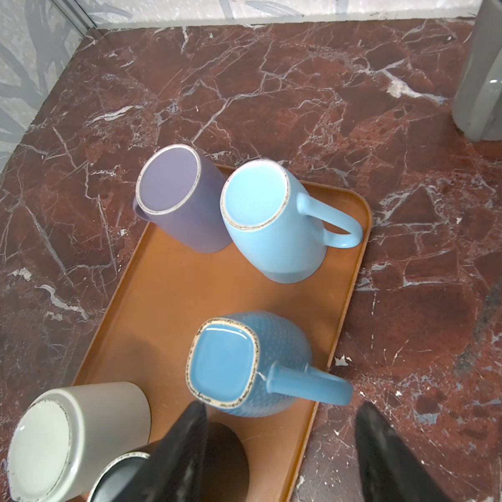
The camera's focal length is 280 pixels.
Compared with the fingertips, the dotted blue mug located at x=249, y=363 sits off to the side by 0.016 m to the left.
The scene depth at the dotted blue mug located at x=249, y=363 is 0.177 m.
